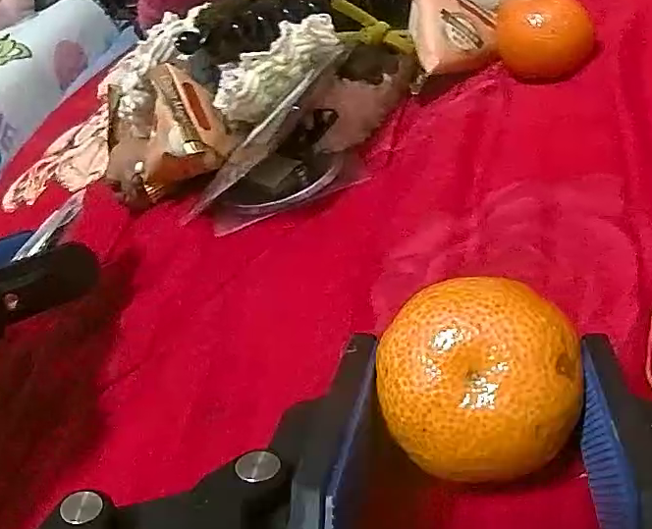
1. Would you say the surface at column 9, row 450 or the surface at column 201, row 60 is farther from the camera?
surface at column 201, row 60
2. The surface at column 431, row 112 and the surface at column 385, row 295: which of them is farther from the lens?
surface at column 431, row 112
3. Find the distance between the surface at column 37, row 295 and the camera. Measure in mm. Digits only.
186
